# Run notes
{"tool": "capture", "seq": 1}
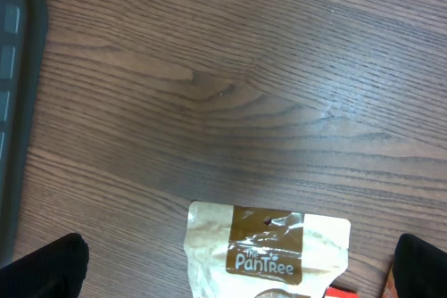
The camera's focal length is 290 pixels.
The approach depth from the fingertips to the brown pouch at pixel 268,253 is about 12.9 cm.
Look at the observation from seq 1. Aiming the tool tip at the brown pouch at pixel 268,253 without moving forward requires 3.0 cm right and 13.6 cm down.
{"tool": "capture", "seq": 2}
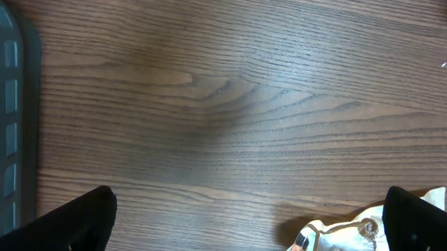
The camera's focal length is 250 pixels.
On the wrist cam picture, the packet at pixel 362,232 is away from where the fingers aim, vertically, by 19.8 cm down.
